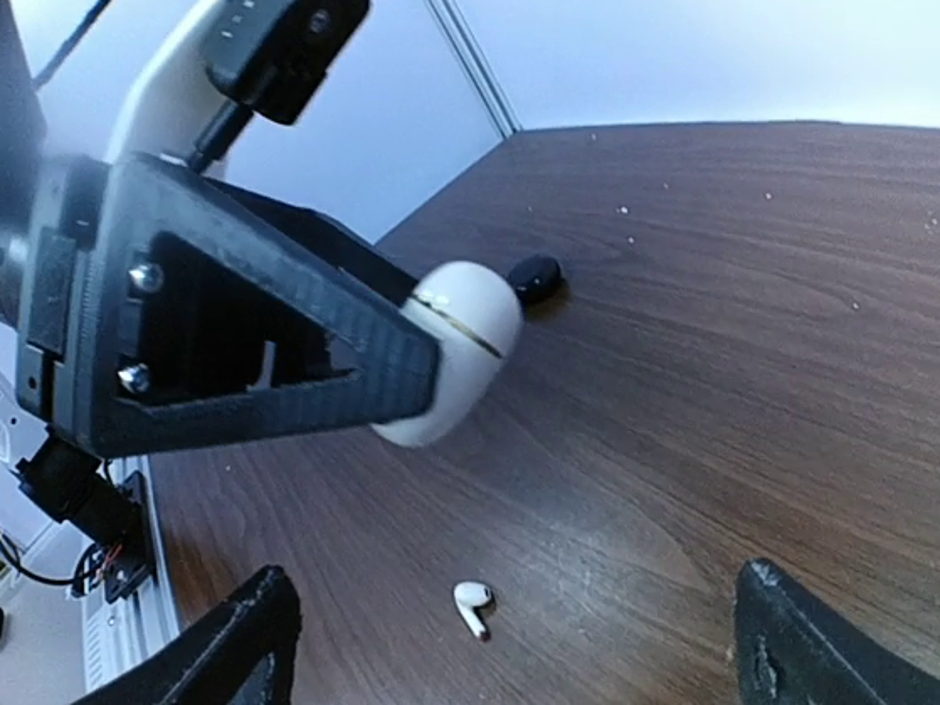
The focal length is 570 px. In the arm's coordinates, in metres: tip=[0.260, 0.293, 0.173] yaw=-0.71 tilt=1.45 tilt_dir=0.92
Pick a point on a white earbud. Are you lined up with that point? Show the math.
White earbud: at (471, 594)
Spot straight below the gripper: below the picture
Gap right in the picture ≈ -0.098 m
Gap up in the picture ≈ 0.098 m
Picture right, in the arm's axes = (cos(yaw), sin(yaw)) = (cos(-0.71), sin(-0.71)) = (0.758, -0.652)
Picture up, in the arm's axes = (-sin(yaw), cos(yaw)) = (0.652, 0.758)
Move = gap right · picture right + gap up · picture up = -0.098 · (0.758, -0.652) + 0.098 · (0.652, 0.758) = (-0.010, 0.138) m
Target = tip + move = (0.260, 0.293) + (-0.010, 0.138) = (0.250, 0.431) m
Distance to move = √((-0.010)² + 0.138²) = 0.138 m
Lined up (within 0.02 m)? 0.138 ≥ 0.02, so no
